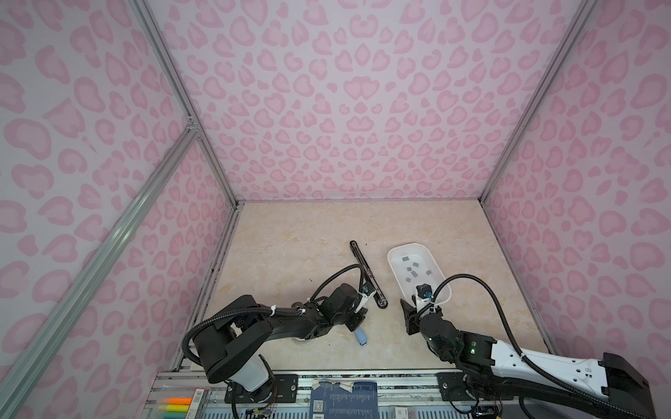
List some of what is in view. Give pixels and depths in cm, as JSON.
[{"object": "blue mini stapler", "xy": [361, 337], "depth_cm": 81.3}]
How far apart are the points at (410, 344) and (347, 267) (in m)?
0.38
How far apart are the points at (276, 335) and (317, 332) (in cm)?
13.9
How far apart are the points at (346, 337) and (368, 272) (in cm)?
23.7
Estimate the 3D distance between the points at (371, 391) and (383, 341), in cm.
14.9
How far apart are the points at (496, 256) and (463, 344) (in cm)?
56.6
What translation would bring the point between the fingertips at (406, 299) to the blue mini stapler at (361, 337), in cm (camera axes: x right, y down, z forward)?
-13.8, 12.3, 0.9
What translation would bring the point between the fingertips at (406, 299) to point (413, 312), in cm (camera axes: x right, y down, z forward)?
-0.1, 1.2, -8.5
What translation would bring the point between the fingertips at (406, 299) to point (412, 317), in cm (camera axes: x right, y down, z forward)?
-0.9, 1.9, -10.7
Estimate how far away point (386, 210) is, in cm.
119.7
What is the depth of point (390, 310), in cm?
90.1
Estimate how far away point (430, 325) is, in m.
0.60
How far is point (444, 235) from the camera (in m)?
1.11
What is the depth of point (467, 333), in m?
0.62
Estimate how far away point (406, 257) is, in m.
1.02
